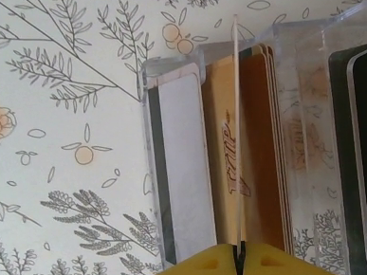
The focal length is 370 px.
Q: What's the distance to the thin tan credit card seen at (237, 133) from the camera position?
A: I'd estimate 130 millimeters.
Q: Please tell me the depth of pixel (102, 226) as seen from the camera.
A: Roughly 197 millimeters.
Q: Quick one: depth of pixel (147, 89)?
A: About 194 millimeters from the camera.
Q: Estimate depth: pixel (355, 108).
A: Roughly 115 millimeters from the viewpoint.
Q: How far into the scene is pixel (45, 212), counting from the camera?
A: 197 millimeters from the camera.
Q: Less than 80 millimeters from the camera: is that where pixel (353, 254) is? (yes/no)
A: No
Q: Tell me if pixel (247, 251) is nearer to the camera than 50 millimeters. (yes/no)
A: No
